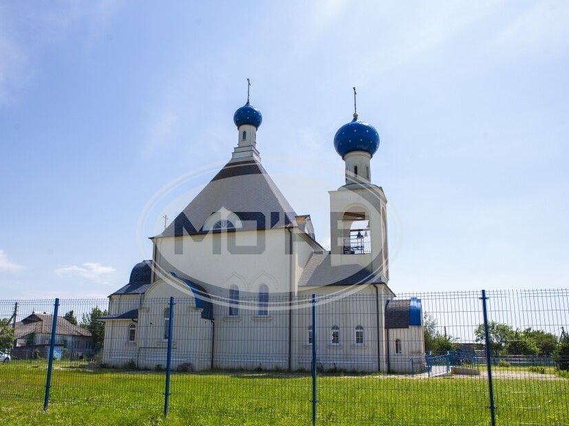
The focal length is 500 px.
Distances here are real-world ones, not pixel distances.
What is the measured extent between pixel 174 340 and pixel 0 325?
262 inches

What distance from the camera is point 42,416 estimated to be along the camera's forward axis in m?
8.39

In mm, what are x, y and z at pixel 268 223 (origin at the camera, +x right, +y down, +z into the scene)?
(-801, 500, 23971)

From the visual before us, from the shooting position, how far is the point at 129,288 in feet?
92.4

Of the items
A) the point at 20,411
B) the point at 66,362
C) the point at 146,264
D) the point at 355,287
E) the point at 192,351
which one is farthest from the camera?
the point at 146,264

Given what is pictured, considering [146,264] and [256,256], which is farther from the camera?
[146,264]

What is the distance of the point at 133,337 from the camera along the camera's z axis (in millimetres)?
24442

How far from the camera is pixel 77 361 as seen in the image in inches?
466

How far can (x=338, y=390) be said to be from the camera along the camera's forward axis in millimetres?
12209

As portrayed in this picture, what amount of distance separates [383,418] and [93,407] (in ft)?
17.7

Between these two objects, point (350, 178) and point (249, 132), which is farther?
point (249, 132)

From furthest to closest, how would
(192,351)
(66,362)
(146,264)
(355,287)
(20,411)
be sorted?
(146,264), (355,287), (192,351), (66,362), (20,411)

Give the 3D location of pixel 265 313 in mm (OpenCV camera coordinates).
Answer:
(-903, 4715, 23170)

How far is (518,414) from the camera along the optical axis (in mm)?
9036

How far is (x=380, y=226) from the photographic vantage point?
2360 centimetres

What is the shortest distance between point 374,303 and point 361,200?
5.51 m

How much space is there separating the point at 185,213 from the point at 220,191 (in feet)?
7.27

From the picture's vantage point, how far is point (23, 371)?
11.7 meters

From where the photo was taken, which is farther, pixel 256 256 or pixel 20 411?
pixel 256 256

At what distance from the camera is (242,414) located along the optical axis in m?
8.68

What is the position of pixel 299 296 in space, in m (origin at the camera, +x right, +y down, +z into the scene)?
(0.70, 3.90, 23.16)

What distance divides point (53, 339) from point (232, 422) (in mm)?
4154

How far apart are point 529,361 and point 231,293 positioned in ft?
53.5
